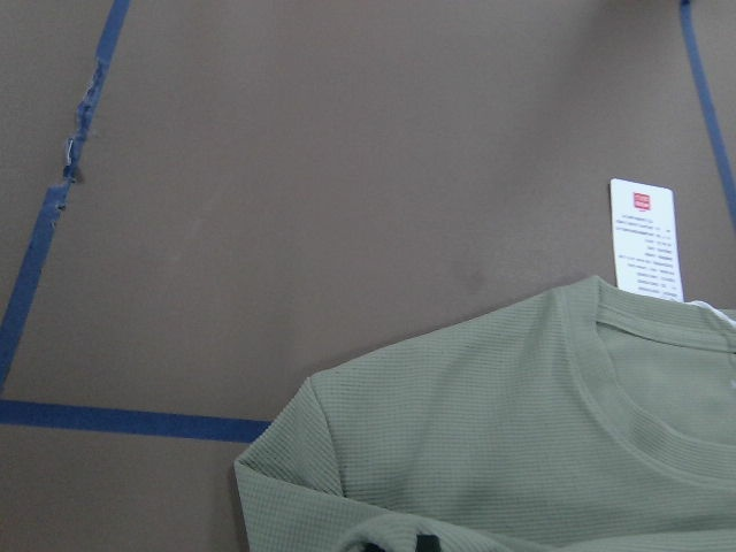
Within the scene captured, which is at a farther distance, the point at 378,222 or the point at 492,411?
the point at 378,222

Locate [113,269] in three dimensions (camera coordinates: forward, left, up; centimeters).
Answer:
(26.4, 12.6, 0.5)

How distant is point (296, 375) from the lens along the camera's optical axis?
0.844 feet

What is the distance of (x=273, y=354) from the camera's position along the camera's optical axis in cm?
26.0

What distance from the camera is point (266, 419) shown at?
0.248 meters

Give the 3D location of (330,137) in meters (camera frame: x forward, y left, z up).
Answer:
(0.313, 0.022, 0.083)

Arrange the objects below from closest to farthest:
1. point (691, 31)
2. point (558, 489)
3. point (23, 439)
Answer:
point (23, 439), point (558, 489), point (691, 31)

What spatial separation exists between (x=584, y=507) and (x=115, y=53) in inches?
13.93

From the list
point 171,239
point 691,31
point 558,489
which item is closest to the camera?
point 558,489

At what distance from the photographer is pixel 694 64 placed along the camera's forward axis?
38.3cm

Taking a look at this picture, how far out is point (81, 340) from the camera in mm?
249

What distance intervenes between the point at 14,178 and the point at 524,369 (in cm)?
28.0

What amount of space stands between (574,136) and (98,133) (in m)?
0.283

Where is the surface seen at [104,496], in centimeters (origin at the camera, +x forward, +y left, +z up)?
(22.6, 11.2, -9.2)

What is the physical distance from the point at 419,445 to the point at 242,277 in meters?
0.120

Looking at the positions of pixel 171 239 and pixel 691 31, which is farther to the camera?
pixel 691 31

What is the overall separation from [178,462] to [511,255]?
0.650 feet

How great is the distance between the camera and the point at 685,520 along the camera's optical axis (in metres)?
0.254

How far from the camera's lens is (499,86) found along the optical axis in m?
0.347

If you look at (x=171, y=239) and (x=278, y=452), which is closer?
(x=278, y=452)

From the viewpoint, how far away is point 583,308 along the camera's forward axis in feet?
0.945

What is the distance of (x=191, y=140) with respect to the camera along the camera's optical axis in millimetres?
299

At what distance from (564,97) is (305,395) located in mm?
256
